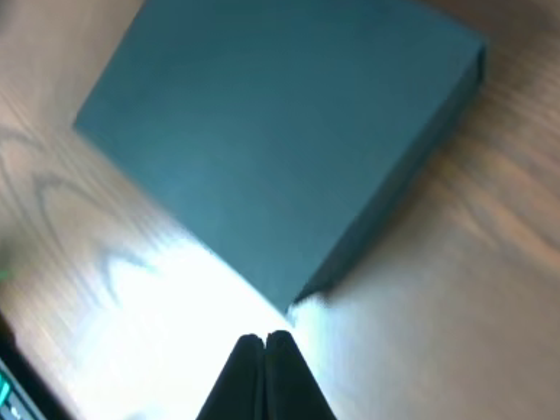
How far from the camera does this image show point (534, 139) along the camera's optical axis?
1.002 feet

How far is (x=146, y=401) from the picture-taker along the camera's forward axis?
43.4 cm

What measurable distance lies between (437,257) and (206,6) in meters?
0.230

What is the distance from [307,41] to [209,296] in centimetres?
23.0

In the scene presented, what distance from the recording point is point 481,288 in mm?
321

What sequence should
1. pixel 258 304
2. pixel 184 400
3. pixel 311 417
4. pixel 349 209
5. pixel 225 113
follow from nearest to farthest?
pixel 311 417
pixel 349 209
pixel 225 113
pixel 258 304
pixel 184 400

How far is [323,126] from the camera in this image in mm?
272

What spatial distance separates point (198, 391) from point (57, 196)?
0.242 meters

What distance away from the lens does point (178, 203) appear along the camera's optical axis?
313 mm

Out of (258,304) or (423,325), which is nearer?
(423,325)

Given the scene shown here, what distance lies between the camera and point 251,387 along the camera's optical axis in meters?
0.073

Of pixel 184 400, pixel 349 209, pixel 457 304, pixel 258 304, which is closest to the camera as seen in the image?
pixel 349 209

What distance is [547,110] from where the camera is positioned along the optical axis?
302 mm

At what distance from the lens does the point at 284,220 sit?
283 mm

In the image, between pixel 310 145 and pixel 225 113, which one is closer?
pixel 310 145

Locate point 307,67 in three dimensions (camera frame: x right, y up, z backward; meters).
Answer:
(0.016, 0.084, -0.275)

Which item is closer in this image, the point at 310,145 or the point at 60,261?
the point at 310,145

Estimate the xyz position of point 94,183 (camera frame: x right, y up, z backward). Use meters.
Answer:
(-0.182, 0.026, -0.452)

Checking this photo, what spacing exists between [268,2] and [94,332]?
35.0 centimetres

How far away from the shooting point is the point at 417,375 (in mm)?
339

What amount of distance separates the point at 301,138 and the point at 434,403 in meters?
0.209

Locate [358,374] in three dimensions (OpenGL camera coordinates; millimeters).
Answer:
(58, -122, -356)

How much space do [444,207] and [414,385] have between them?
128 mm
